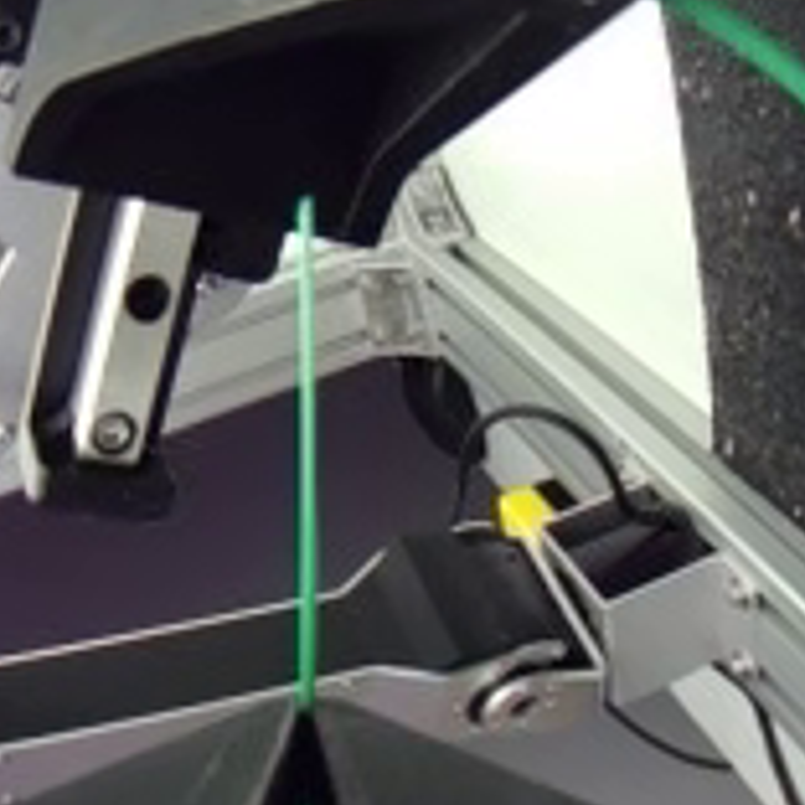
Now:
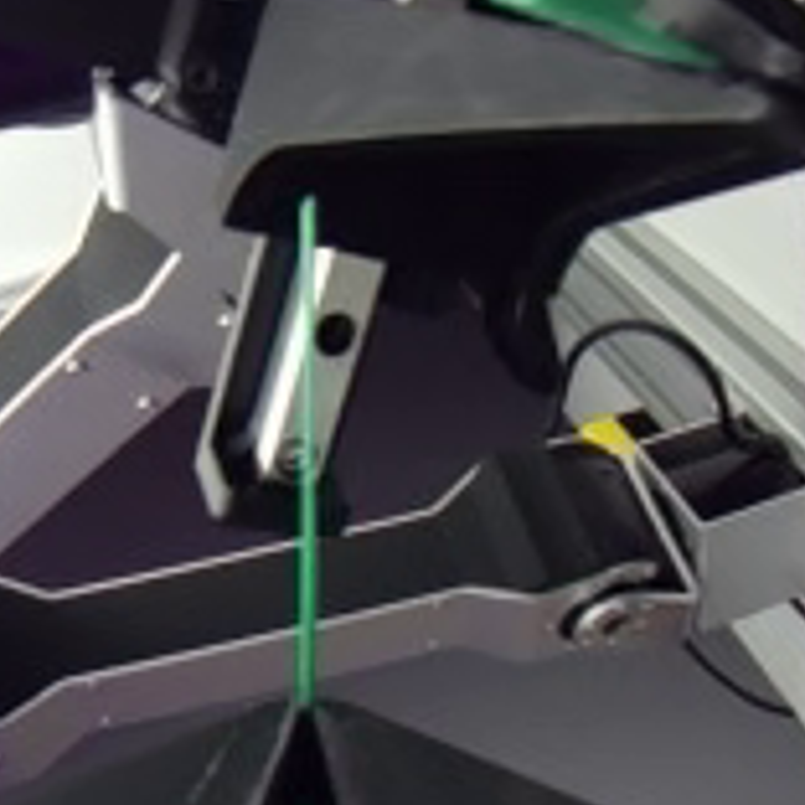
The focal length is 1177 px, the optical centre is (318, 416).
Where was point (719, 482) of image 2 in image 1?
[622, 557]
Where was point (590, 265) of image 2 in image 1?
[494, 337]
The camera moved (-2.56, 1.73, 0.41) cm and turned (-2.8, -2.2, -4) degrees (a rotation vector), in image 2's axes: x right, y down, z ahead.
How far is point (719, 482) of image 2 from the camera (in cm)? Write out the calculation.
In image 1: (622, 557)
Lens distortion: too large to triangulate
Estimated depth: about 45.9 cm
